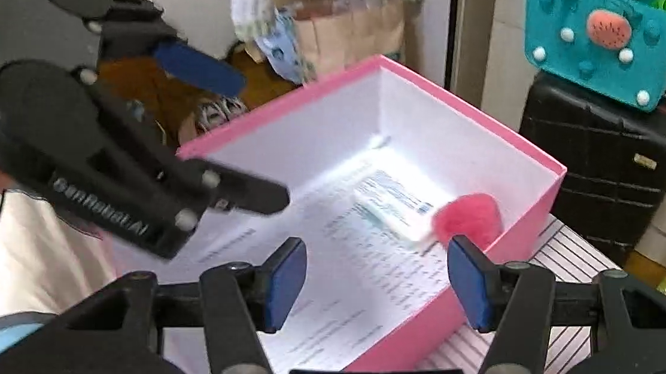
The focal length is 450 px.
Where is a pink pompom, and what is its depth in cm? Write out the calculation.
Position in the image: (471, 215)
Opposite edges: (432, 221), (501, 221)
Size in pixels = 501 − 432 = 69 px
Actual size ≈ 5.9 cm
Depth = focal length × actual size ÷ size in pixels = 450 × 5.9 ÷ 69 = 38.5 cm
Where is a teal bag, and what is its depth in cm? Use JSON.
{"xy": [605, 31], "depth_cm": 68.4}
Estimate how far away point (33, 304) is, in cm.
56.5
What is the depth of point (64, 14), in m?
0.155
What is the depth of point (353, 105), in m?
0.424
